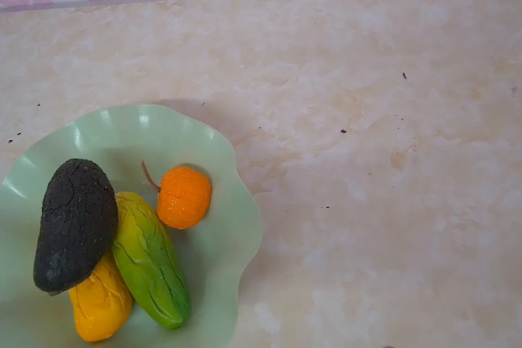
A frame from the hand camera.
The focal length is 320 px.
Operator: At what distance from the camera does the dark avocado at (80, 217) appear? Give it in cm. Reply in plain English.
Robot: From the viewpoint of this photo, the dark avocado at (80, 217) is 21.7 centimetres away.
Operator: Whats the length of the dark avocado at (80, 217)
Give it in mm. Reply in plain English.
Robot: The longest visible dimension of the dark avocado at (80, 217) is 87 millimetres.
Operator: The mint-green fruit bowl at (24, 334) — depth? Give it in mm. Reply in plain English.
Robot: From where the picture was taken, the mint-green fruit bowl at (24, 334) is about 234 millimetres away.
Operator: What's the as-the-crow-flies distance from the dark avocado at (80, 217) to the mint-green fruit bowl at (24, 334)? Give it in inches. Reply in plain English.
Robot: The distance of the dark avocado at (80, 217) from the mint-green fruit bowl at (24, 334) is about 3.9 inches.
